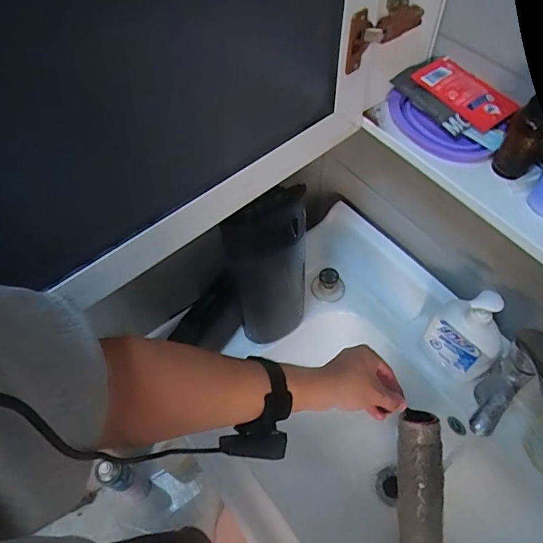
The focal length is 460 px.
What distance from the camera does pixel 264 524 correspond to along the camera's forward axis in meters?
0.67

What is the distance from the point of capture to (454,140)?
0.49 metres

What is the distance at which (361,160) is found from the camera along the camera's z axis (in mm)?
680

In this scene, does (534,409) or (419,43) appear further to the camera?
(534,409)

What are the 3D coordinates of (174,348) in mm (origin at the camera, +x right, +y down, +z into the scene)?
(-88, 69, 411)

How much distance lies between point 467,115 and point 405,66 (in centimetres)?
9.5

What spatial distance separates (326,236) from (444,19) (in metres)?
0.40

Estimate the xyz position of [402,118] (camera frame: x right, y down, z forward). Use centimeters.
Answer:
(14.8, -17.3, 51.8)

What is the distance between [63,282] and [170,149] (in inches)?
5.72

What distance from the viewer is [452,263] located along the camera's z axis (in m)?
0.73

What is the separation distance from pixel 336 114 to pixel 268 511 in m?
0.55

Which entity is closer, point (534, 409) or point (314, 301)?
point (534, 409)

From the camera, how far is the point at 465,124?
48.6 cm

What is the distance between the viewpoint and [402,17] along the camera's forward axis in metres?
0.44

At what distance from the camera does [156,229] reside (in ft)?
1.33

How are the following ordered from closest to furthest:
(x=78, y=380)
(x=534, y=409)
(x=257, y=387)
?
(x=78, y=380) < (x=257, y=387) < (x=534, y=409)

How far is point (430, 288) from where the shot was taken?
2.425 feet

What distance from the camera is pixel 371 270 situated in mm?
794

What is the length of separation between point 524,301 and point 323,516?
45.8 cm

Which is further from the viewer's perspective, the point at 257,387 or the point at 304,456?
the point at 304,456

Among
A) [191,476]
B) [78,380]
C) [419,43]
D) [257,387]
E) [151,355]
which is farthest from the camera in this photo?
[191,476]

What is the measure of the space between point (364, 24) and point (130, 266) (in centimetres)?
31.2

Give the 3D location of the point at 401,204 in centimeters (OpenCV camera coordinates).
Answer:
(20.3, -10.5, 71.8)
